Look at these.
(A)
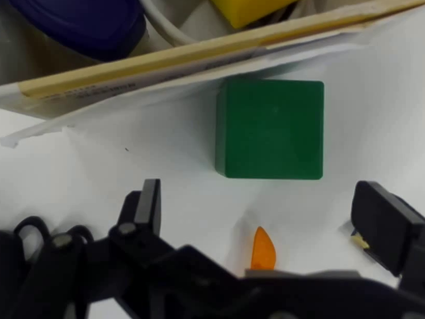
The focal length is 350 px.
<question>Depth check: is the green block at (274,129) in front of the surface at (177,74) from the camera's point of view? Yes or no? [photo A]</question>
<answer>no</answer>
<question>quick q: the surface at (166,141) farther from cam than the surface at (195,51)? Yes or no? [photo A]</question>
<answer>yes</answer>
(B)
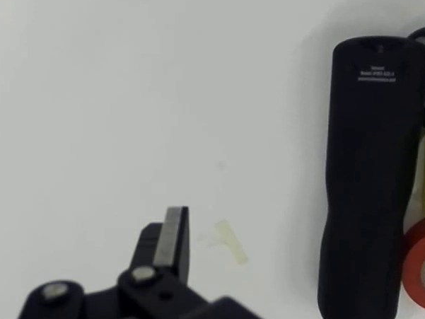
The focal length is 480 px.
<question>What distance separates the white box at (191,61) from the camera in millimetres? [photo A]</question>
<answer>131 millimeters</answer>
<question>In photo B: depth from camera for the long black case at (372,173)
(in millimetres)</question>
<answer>272 millimeters</answer>
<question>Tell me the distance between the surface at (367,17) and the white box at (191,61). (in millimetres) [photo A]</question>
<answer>67 millimeters</answer>
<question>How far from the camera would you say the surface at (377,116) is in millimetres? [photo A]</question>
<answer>235 millimeters</answer>
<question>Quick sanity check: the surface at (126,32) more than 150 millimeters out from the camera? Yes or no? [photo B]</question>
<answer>yes</answer>
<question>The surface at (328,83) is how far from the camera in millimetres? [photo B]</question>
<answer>284 millimeters</answer>
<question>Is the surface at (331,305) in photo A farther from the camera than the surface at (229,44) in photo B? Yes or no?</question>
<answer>no</answer>
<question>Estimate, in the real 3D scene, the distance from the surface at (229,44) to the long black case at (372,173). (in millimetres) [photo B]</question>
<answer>110 millimeters</answer>
